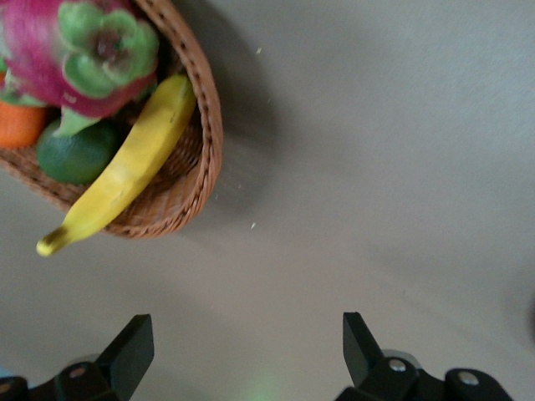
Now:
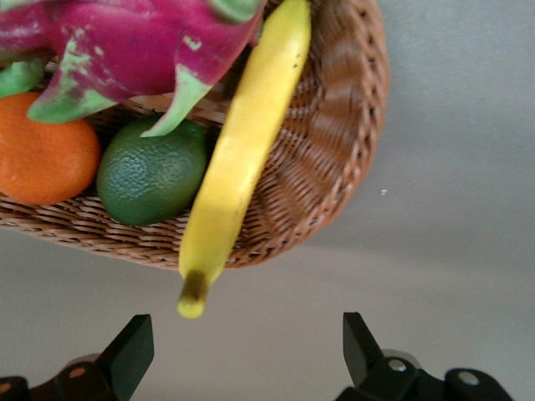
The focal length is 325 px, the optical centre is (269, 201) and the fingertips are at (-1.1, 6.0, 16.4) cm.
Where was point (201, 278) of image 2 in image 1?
[63, 233]
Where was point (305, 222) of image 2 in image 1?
[159, 224]
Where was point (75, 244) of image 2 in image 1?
[19, 179]
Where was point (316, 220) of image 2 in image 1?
[167, 225]
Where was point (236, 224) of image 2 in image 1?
[111, 208]
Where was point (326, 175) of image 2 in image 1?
[183, 198]
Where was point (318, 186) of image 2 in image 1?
[180, 203]
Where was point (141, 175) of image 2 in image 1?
[58, 153]
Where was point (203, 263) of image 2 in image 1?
[72, 225]
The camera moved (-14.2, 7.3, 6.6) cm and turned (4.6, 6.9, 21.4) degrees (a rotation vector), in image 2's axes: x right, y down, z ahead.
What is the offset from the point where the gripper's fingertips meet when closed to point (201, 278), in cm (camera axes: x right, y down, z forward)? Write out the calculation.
In image 1: (63, 233)
Lens distortion: small
With the camera's turn undone = (63, 233) rotated by (-4.6, -6.9, -21.4) degrees = (34, 352)
Parallax in x = 34 - 201 = -167 px
Pixels from centre = 34 - 269 = -235 px
Depth = (focal length * move right - pixels from centre * move ahead) / parallax = (325 * (-14.2) - (-235) * 6.6) / (-167) = (-4615 - (-1551)) / (-167) = -3064 / (-167) = 18.3 cm
Right of the camera = (x - centre x) * depth / focal length = (201 - 269) * 18.3 / 325 = -3.8 cm
Down from the camera = (y - centre y) * depth / focal length = (278 - 201) * 18.3 / 325 = 4.3 cm
From the fingertips = (right, down, depth) - fingertips = (-3.8, 4.3, 18.3) - (-1.1, 6.0, 16.4) = (-2.7, -1.7, 1.9) cm
If I closed now, would that point be between the fingertips? no
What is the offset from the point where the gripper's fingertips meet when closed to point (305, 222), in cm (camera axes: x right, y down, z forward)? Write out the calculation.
In image 1: (159, 224)
Lens distortion: small
With the camera's turn undone = (159, 224) rotated by (-4.6, -6.9, -21.4) degrees = (135, 300)
Parallax in x = 135 - 305 = -170 px
Pixels from centre = 135 - 269 = -134 px
Depth = (focal length * move right - pixels from centre * move ahead) / parallax = (325 * (-14.2) - (-134) * 6.6) / (-170) = (-4615 - (-884.4)) / (-170) = -3730.6 / (-170) = 21.9 cm
Right of the camera = (x - centre x) * depth / focal length = (305 - 269) * 21.9 / 325 = 2.4 cm
Down from the camera = (y - centre y) * depth / focal length = (222 - 201) * 21.9 / 325 = 1.4 cm
From the fingertips = (right, down, depth) - fingertips = (2.4, 1.4, 21.9) - (-1.1, 6.0, 16.4) = (3.5, -4.6, 5.5) cm
If I closed now, would that point be between the fingertips? no
